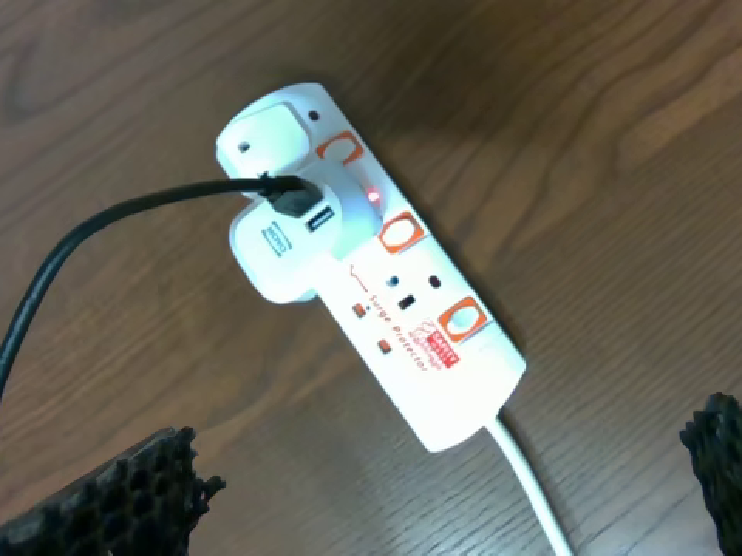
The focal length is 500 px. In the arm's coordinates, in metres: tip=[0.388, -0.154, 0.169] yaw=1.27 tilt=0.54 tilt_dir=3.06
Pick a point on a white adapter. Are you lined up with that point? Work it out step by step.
White adapter: pixel (283, 232)
Where the gripper would land: (467, 378)
Offset right in the image ≈ -0.081 m
Offset up in the image ≈ 0.067 m
Image right, in the arm's axes = (cos(yaw), sin(yaw)) = (cos(1.27), sin(1.27)) = (0.296, 0.955)
Image up, in the arm's axes = (-sin(yaw), cos(yaw)) = (-0.955, 0.296)
Move = offset right × image right + offset up × image up = -0.081 × (0.296, 0.955) + 0.067 × (-0.955, 0.296) = (-0.088, -0.058) m
Target = tip + move = (0.388, -0.154) + (-0.088, -0.058) = (0.300, -0.212) m
Length of the move = √((-0.088)² + (-0.058)²) = 0.105 m
Lined up (within 0.02 m)? 0.105 ≥ 0.02, so no
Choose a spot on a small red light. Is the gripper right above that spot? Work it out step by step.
Small red light: pixel (374, 196)
Where the gripper would land: (467, 378)
Offset right in the image ≈ -0.047 m
Offset up in the image ≈ 0.090 m
Image right, in the arm's axes = (cos(yaw), sin(yaw)) = (cos(1.27), sin(1.27)) = (0.296, 0.955)
Image up, in the arm's axes = (-sin(yaw), cos(yaw)) = (-0.955, 0.296)
Move = offset right × image right + offset up × image up = -0.047 × (0.296, 0.955) + 0.090 × (-0.955, 0.296) = (-0.100, -0.018) m
Target = tip + move = (0.388, -0.154) + (-0.100, -0.018) = (0.288, -0.172) m
Length of the move = √((-0.100)² + (-0.018)²) = 0.102 m
Lined up (within 0.02 m)? 0.102 ≥ 0.02, so no
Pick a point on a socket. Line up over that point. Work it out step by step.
Socket: pixel (384, 294)
Where the gripper would land: (467, 378)
Offset right in the image ≈ -0.042 m
Offset up in the image ≈ 0.041 m
Image right, in the arm's axes = (cos(yaw), sin(yaw)) = (cos(1.27), sin(1.27)) = (0.296, 0.955)
Image up, in the arm's axes = (-sin(yaw), cos(yaw)) = (-0.955, 0.296)
Move = offset right × image right + offset up × image up = -0.042 × (0.296, 0.955) + 0.041 × (-0.955, 0.296) = (-0.052, -0.028) m
Target = tip + move = (0.388, -0.154) + (-0.052, -0.028) = (0.336, -0.182) m
Length of the move = √((-0.052)² + (-0.028)²) = 0.059 m
Already lined up (within 0.02 m)? 0.059 ≥ 0.02, so no
